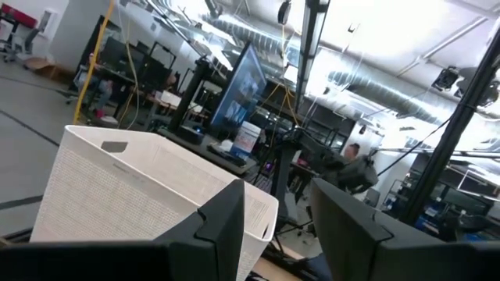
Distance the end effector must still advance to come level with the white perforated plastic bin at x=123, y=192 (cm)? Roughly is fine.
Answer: 22 cm
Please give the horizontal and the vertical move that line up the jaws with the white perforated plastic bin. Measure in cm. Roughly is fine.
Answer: 20 cm to the left and 14 cm down
